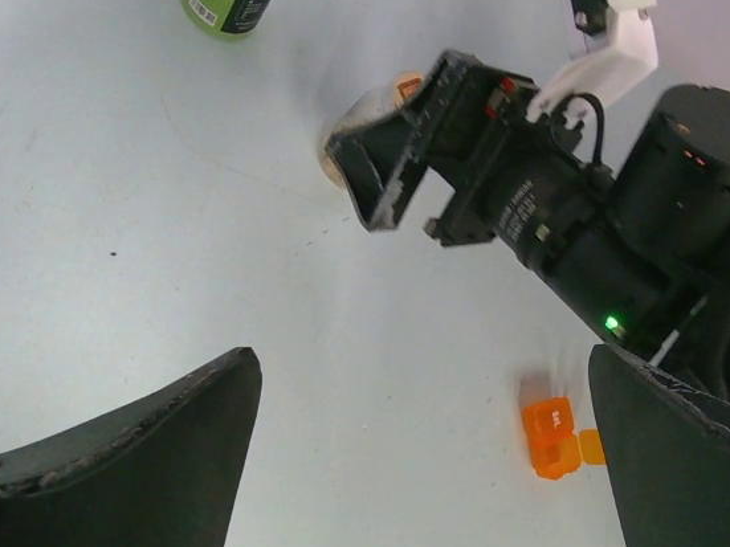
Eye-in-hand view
**By what amount is the point at (x=317, y=44) deeper than the point at (x=584, y=285)? Give it in m. Number only.**
0.174

**Depth of the point at (x=470, y=478) from the viewer? Give it in m. Number only.**
0.409

**Does the gap between the lens and the point at (x=631, y=321) exceed 0.6 m? Write 1 for yes and 0 for no.**
0

**Does the point at (x=545, y=8) appear closer to the camera than the point at (x=423, y=221) in this picture? Write 1 for yes and 0 for no.**
0

**Can you tell if the point at (x=1, y=127) is more than 0.5 m away from the camera? Write 1 for yes and 0 for no.**
0

